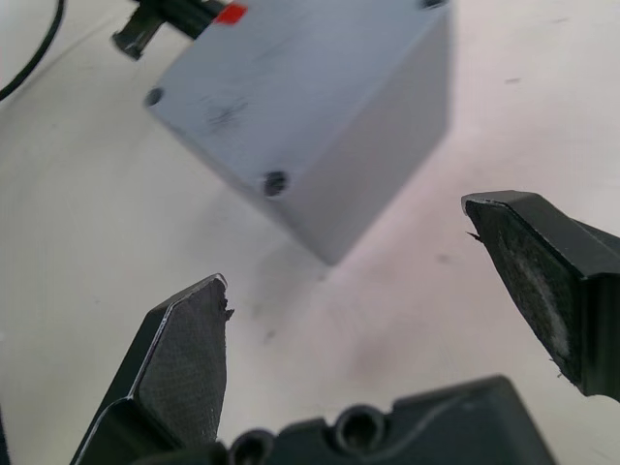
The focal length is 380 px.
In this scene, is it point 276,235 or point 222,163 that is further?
point 276,235

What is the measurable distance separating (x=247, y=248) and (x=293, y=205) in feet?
0.217

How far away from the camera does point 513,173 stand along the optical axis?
0.466ft

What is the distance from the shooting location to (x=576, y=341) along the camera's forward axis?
0.067 m

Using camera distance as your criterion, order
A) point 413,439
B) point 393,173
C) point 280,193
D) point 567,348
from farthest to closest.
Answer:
point 393,173 → point 280,193 → point 567,348 → point 413,439

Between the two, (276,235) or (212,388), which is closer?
(212,388)

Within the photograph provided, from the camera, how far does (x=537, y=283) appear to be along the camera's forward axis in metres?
0.075

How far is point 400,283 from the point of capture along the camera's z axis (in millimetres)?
139

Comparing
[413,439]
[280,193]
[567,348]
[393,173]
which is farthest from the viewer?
[393,173]

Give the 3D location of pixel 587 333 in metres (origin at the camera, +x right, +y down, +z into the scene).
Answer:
(0.047, 0.018, 0.064)

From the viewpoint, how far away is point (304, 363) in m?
0.137

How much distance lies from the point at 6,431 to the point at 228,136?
0.546 feet

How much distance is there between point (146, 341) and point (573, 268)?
77 mm

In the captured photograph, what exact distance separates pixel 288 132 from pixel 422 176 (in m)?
0.069

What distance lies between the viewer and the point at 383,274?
14.3 cm

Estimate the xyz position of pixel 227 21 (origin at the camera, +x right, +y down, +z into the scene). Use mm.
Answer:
(-30, -74, 135)

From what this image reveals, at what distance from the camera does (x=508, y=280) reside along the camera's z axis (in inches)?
3.56

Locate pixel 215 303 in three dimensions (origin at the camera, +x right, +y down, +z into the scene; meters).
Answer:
(-0.025, 0.019, 0.099)

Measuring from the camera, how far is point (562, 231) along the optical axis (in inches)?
2.71

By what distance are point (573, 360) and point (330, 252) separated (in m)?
0.086

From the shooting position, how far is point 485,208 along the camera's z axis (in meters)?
0.090

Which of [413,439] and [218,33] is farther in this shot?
[218,33]

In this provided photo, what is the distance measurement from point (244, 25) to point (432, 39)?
2.54 inches
